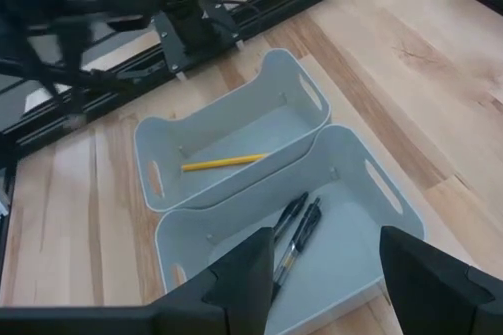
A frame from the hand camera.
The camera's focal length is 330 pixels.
how much do we shift the wrist sideways to center the fingers on the yellow pencil at (207, 164)
[inches]
Answer: 4.8 inches left.
my fingertips and the adjoining tray at (336, 278): how far apart, in inches?
Answer: 8.1 inches.
Tell me the distance from the viewpoint to the yellow pencil at (207, 164). [inches]
Answer: 16.0 inches.
